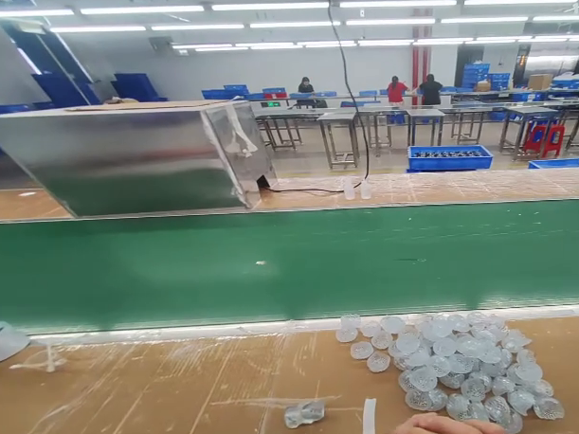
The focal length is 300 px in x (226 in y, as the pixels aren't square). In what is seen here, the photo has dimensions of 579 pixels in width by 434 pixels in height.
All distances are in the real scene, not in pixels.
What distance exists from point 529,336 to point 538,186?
3.018ft

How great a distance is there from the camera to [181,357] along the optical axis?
1.832 ft

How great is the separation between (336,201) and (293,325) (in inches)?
27.08

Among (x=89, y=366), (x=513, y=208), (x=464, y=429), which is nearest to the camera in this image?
(x=464, y=429)

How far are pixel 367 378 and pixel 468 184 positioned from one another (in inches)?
39.89

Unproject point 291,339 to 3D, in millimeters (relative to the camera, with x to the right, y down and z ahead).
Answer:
(0, 284, 520)

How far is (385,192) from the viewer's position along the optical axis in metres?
1.09

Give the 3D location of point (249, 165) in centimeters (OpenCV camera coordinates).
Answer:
(-12.2, -24.3, 126.1)

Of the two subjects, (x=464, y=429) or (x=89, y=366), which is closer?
(x=464, y=429)

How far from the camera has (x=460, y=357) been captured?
346 millimetres

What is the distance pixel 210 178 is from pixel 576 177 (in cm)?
142.1

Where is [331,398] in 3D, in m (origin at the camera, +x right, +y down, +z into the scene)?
(0.051, 0.340, 0.387)

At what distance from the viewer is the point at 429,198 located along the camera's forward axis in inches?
38.72

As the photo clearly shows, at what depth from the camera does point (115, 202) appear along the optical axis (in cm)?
145.7

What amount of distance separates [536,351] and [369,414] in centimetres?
29.1

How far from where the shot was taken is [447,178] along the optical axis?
1161mm

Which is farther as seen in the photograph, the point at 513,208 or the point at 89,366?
the point at 513,208

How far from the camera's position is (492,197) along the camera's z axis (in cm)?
91.9

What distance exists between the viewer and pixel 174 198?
4.349ft

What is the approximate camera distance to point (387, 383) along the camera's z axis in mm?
378

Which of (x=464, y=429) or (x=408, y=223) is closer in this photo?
(x=464, y=429)

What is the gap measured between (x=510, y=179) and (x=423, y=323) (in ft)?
3.35

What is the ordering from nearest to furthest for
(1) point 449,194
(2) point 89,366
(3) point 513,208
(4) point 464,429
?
1. (4) point 464,429
2. (2) point 89,366
3. (3) point 513,208
4. (1) point 449,194
